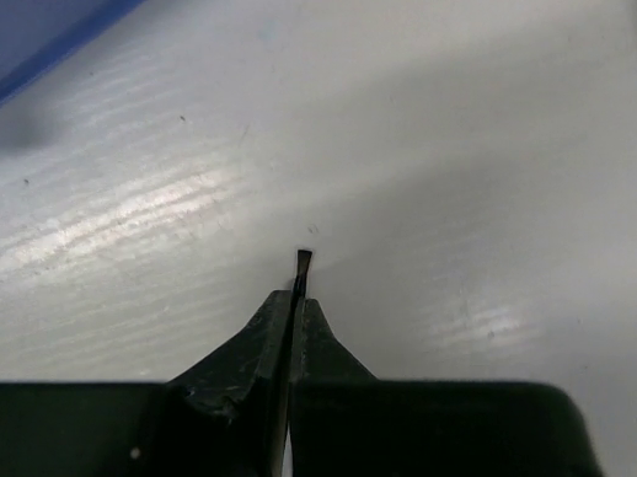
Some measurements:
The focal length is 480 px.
**Question:** Of point <230, 395> and point <433, 92>, which sits deeper in the scene?
**Answer:** point <433, 92>

**Question:** Based on this photo, what's the distance between point <433, 92> and point <522, 133>? I need it in centimeters. Just the number.
**Answer:** 3.0

**Question:** Judging from the image, how far is point <533, 214> from point <552, 101>? I need it in centimeters. Just the number.
**Answer:** 3.5

**Question:** Does point <522, 133> sit beyond the 31 cm mark from the camera? (yes/no)
**Answer:** No

**Question:** Estimate the distance from the camera to point <471, 194>. I need it in centimeters. Just the number.
**Answer:** 15.1

